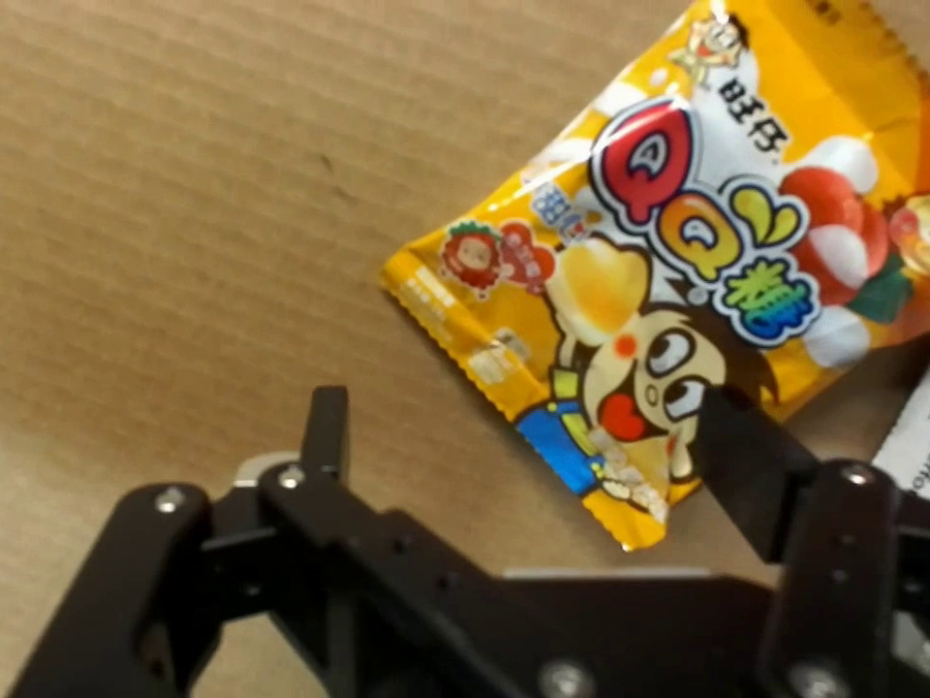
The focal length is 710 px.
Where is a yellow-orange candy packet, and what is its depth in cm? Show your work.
Location: (748, 226)
Edge pixels: (592, 103), (827, 383)
Size in pixels = sqrt((827 - 592)^2 + (383 - 103)^2) = 366 px
Real size ≈ 8.1 cm
Distance = focal length * real size / size in pixels = 710 * 8.1 / 366 = 15.7 cm
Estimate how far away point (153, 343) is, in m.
0.191
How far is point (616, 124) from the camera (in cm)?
15.3
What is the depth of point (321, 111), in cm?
17.5
